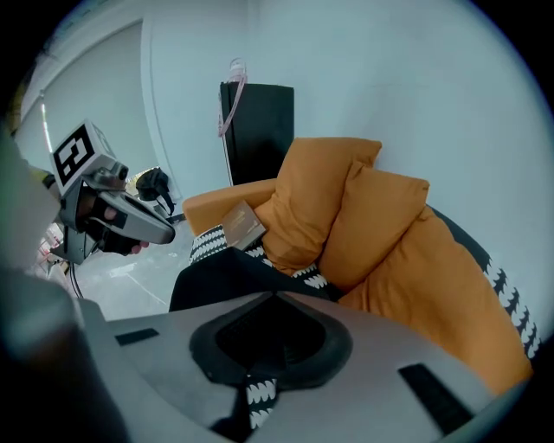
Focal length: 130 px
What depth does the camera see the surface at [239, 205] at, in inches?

22.3 in.

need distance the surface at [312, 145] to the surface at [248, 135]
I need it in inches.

15.3 in.

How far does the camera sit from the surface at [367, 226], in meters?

0.248 m.

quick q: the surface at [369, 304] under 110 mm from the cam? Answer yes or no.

No.

